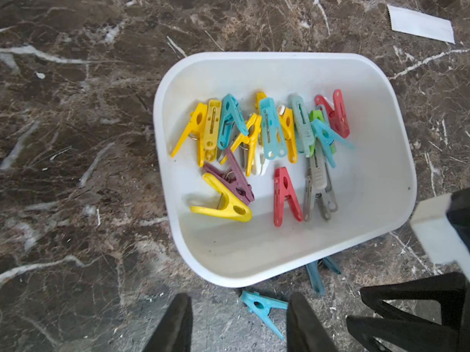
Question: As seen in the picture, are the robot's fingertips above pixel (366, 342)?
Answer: Yes.

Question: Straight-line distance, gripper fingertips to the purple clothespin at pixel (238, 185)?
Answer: 15.4 cm.

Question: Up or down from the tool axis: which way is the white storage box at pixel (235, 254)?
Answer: Down.

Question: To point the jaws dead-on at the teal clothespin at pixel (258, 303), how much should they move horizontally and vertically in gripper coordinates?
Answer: Right by 1.9 cm and down by 13.1 cm.

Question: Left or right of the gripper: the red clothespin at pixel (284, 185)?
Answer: Right.

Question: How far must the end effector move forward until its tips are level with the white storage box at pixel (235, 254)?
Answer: 10.8 cm.

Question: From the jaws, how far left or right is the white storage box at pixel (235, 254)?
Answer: Left by 0.2 cm.

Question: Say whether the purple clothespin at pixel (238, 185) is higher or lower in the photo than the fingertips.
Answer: Higher.

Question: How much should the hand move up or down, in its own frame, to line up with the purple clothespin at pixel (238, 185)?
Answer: Down by 4.1 cm.

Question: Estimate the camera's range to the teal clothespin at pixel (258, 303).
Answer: 24.1 cm.

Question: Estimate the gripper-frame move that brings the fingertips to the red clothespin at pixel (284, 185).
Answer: Right by 4.8 cm, down by 5.2 cm and forward by 16.6 cm.

